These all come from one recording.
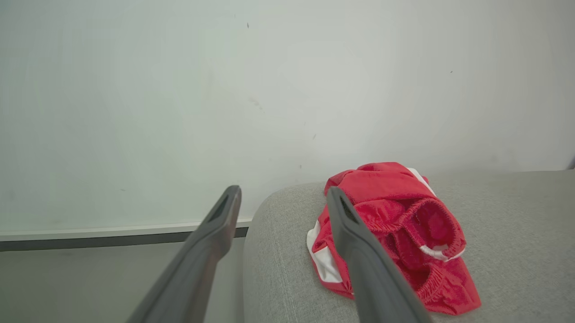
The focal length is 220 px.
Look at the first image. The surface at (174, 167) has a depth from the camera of 576 millimeters.
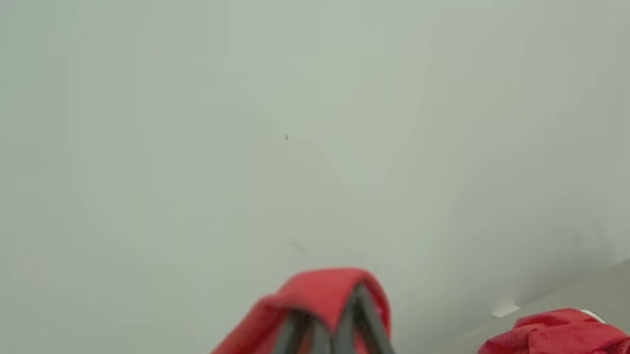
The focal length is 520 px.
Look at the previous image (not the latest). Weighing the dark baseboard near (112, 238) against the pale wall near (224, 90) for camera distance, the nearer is the pale wall.
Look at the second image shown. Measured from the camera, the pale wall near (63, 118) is 558 millimeters away.
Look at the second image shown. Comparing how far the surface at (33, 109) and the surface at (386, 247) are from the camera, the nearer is the surface at (33, 109).
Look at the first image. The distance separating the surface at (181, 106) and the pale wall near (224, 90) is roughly 108 millimeters.
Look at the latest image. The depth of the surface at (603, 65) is 1182 millimeters.
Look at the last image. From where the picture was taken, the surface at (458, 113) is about 927 millimeters away.
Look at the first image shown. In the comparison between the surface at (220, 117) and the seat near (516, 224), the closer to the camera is the seat near (516, 224).
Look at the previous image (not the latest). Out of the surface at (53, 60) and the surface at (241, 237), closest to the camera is the surface at (53, 60).
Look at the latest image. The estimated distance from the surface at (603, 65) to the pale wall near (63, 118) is 1123 millimeters.
